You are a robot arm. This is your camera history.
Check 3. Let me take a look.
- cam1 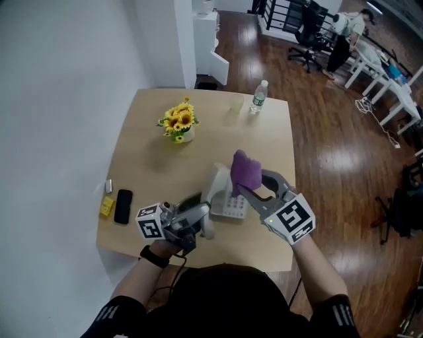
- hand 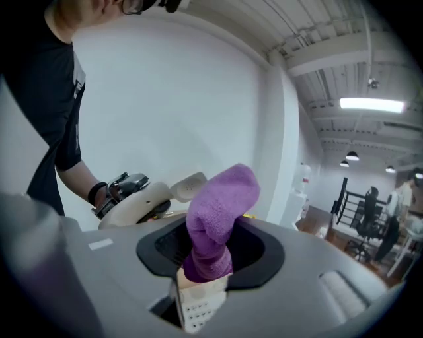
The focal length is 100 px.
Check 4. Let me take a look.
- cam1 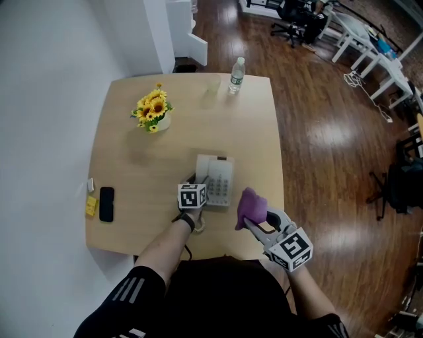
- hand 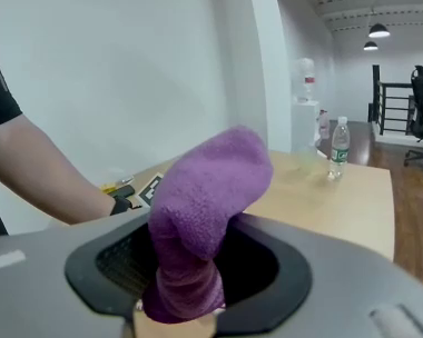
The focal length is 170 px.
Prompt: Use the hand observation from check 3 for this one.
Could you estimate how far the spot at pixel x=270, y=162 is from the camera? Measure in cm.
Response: It's roughly 102.3 cm from the lens.

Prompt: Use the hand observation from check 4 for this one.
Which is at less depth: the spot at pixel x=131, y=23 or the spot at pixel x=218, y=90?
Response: The spot at pixel x=131, y=23 is nearer the lens.

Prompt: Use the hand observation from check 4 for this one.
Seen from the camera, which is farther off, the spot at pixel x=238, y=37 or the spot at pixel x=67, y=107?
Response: The spot at pixel x=238, y=37 is the farther one.

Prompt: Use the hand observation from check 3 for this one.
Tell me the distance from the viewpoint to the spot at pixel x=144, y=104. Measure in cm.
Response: Depth: 56.0 cm.

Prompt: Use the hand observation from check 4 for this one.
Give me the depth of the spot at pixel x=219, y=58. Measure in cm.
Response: Estimated at 105.8 cm.

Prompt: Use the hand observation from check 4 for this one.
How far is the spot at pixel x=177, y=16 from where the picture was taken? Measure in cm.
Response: Close to 73.8 cm.

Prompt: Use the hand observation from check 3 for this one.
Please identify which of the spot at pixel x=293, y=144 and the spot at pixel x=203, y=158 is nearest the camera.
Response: The spot at pixel x=203, y=158, I think.

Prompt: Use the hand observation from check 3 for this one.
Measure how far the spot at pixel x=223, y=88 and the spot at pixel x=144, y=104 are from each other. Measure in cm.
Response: Somewhere around 70.0 cm.

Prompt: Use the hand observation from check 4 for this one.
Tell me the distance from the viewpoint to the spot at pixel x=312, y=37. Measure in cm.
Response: About 262.4 cm from the camera.

